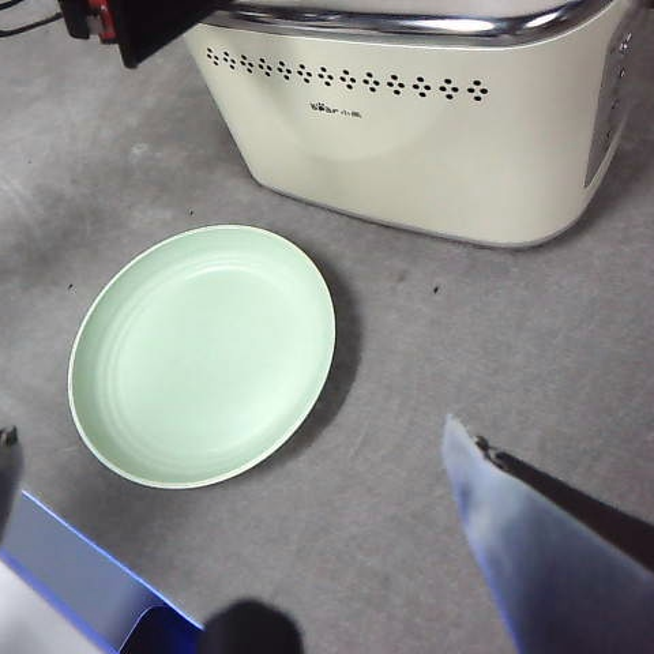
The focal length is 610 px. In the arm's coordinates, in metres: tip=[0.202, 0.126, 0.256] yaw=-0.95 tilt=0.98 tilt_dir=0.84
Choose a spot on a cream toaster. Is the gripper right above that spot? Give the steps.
Cream toaster: pixel (420, 136)
Spot straight below the gripper: (374, 611)
Offset right in the picture ≈ 0.063 m
Offset up in the picture ≈ 0.215 m
Picture right, in the arm's axes = (cos(yaw), sin(yaw)) = (cos(-0.95), sin(-0.95)) = (0.582, -0.813)
Picture up, in the arm's axes = (-sin(yaw), cos(yaw)) = (0.813, 0.582)
Move = offset right × picture right + offset up × picture up = 0.063 × (0.582, -0.813) + 0.215 × (0.813, 0.582) = (0.211, 0.074) m
New position = tip + move = (0.202, 0.126) + (0.211, 0.074) = (0.413, 0.200) m
Length of the move = √(0.211² + 0.074²) = 0.224 m
Lined up (within 0.02 m)? 0.224 ≥ 0.02, so no
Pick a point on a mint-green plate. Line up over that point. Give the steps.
Mint-green plate: pixel (203, 354)
Spot straight below the gripper: (374, 611)
Offset right in the picture ≈ -0.101 m
Offset up in the picture ≈ 0.170 m
Picture right, in the arm's axes = (cos(yaw), sin(yaw)) = (cos(-0.95), sin(-0.95)) = (0.582, -0.813)
Picture up, in the arm's axes = (-sin(yaw), cos(yaw)) = (0.813, 0.582)
Move = offset right × picture right + offset up × picture up = -0.101 × (0.582, -0.813) + 0.170 × (0.813, 0.582) = (0.079, 0.181) m
New position = tip + move = (0.202, 0.126) + (0.079, 0.181) = (0.281, 0.307) m
Length of the move = √(0.079² + 0.181²) = 0.197 m
Lined up to begin with (within 0.02 m)? 0.197 ≥ 0.02, so no
